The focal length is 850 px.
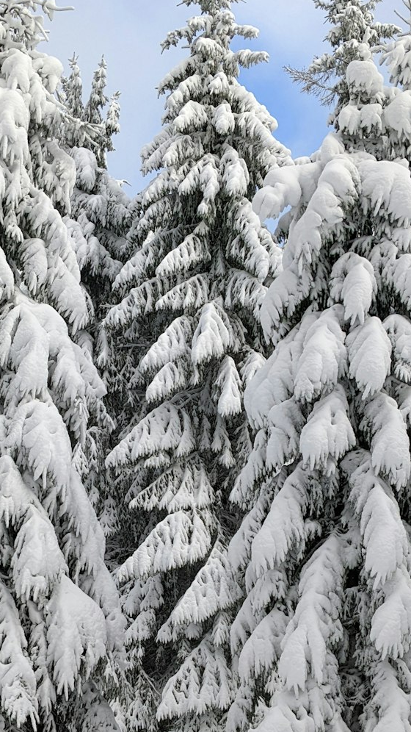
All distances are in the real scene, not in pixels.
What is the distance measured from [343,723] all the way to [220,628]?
24.3ft

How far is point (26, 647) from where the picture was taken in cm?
783

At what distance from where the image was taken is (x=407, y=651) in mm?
6950

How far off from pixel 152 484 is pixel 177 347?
2602mm

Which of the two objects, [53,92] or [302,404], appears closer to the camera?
[302,404]

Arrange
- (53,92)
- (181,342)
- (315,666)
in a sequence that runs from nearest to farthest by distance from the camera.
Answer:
(315,666)
(53,92)
(181,342)

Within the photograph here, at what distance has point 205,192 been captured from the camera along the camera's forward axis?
16350 mm

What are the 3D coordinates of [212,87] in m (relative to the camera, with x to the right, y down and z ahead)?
(0.15, -5.47, 17.19)

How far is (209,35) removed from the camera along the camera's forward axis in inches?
717

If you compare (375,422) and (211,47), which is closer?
(375,422)

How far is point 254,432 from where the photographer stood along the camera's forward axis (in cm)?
1470

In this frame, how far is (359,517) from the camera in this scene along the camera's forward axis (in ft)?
25.2

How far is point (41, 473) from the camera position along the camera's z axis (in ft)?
26.3

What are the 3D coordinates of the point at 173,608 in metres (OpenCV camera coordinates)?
(-0.60, 4.55, 15.76)

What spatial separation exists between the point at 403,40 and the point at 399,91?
863 mm

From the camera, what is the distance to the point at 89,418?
18.7 meters

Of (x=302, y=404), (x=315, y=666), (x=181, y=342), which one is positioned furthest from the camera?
(x=181, y=342)

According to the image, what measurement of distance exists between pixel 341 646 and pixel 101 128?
18892mm

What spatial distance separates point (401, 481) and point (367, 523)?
0.47m

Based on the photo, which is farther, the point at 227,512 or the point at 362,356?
the point at 227,512

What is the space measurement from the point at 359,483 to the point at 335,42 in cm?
1045

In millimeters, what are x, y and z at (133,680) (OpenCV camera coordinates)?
(-1317, 5762, 15267)

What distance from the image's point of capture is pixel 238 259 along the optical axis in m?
16.5
